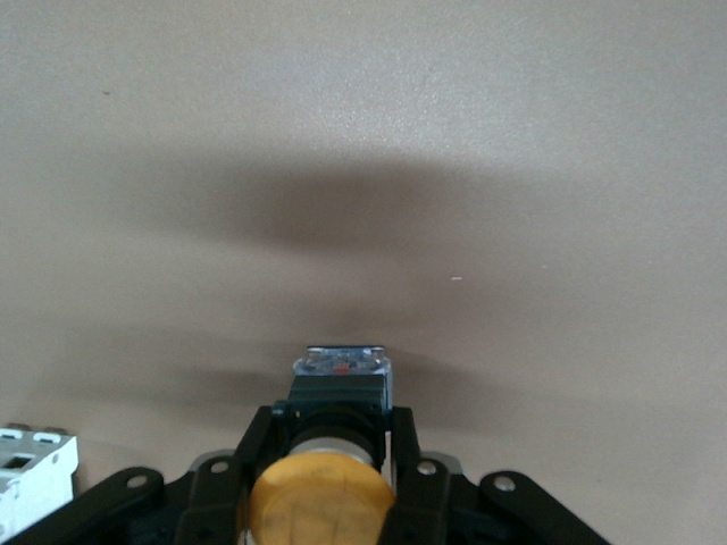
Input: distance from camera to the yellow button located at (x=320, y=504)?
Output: About 10.6 cm
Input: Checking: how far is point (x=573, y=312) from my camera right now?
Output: About 17.2 cm
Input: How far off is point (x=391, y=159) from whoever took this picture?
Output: About 16.1 cm
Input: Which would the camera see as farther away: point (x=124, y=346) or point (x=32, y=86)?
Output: Point (x=124, y=346)
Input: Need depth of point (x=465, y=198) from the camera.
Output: About 16.3 cm
